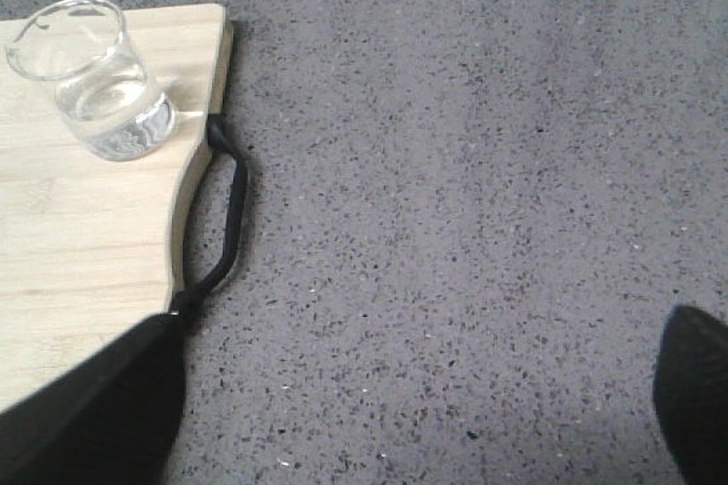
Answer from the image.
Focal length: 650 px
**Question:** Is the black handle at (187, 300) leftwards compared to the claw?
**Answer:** Yes.

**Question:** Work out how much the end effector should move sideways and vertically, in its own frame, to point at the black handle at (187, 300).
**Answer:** Left 3.9 in; down 2.8 in.

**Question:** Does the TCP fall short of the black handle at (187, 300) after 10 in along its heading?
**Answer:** No.

